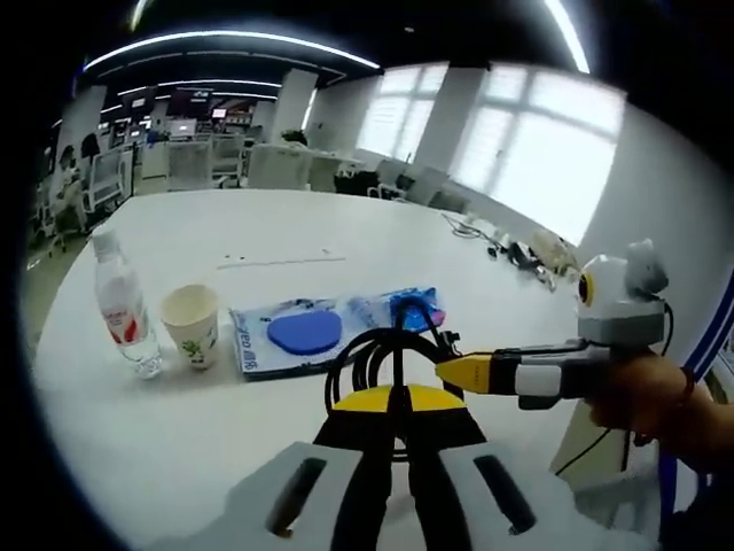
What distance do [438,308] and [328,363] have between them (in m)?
0.254

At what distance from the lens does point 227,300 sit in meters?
0.323

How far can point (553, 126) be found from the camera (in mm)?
1610

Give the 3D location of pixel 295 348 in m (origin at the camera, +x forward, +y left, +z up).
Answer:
(0.284, 0.123, -0.083)

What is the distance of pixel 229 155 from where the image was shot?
85.15 inches

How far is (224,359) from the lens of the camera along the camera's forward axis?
0.238 meters

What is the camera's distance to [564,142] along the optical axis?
1.571 metres

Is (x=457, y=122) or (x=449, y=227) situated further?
(x=457, y=122)

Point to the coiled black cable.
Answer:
(384,356)

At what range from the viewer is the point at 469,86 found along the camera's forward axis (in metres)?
2.178

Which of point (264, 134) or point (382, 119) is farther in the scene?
point (264, 134)

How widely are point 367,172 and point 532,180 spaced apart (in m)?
1.779

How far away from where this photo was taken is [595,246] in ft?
5.065

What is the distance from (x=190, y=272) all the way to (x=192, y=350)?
230 millimetres

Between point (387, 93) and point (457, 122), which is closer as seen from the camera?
point (457, 122)

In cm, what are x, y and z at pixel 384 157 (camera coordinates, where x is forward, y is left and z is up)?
(359.4, 11.3, 203.9)

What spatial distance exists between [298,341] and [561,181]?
7.966ft

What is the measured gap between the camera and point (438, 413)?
78 millimetres
